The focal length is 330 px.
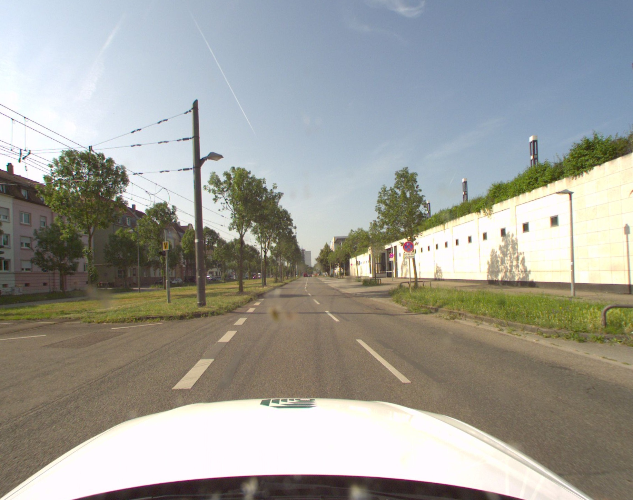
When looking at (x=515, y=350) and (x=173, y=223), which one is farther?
(x=173, y=223)

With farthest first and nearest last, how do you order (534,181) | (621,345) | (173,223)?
(173,223), (534,181), (621,345)

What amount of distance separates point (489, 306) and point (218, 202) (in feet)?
55.5

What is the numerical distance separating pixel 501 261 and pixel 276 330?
21205mm

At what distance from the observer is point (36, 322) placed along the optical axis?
10.6m

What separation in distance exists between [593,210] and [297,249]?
193 feet

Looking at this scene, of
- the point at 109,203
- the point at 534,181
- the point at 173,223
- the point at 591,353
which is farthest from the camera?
the point at 173,223

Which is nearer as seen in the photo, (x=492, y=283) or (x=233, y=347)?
(x=233, y=347)

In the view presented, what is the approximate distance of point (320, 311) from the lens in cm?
1385

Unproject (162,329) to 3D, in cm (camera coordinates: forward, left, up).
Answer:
(920, 451, -228)

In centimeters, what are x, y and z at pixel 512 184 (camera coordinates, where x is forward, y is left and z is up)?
(2428, -1294, 425)

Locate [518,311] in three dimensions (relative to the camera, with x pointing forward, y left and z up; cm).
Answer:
(978, -550, -172)

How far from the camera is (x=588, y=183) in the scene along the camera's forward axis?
58.0ft

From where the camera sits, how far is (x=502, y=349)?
6.97 m

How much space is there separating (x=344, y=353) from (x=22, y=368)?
19.0ft

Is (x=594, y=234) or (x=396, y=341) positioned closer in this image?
(x=396, y=341)

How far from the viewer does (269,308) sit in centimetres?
1541

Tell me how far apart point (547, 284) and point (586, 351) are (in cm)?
1596

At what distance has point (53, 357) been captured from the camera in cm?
587

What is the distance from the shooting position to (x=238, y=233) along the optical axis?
23.3 meters

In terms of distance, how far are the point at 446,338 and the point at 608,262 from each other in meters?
13.2

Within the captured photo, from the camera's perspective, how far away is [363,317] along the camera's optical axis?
39.9 ft

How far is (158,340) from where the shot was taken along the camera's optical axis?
7.74m
